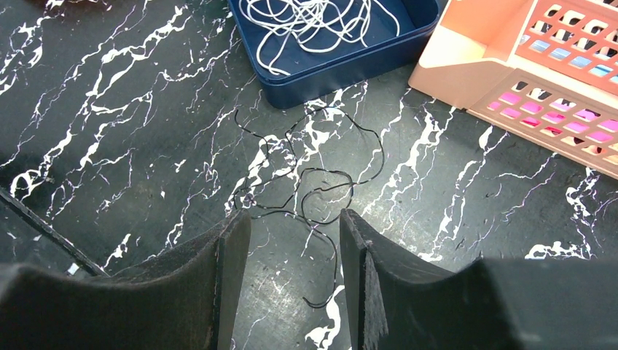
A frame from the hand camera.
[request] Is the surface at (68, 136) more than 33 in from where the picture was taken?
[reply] no
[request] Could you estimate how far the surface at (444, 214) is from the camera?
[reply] about 12.4 in
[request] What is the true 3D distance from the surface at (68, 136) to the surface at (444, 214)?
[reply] about 16.3 in
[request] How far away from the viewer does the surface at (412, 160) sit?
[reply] about 12.9 in
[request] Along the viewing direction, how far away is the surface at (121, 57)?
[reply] about 14.3 in
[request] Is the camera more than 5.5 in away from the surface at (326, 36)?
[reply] yes
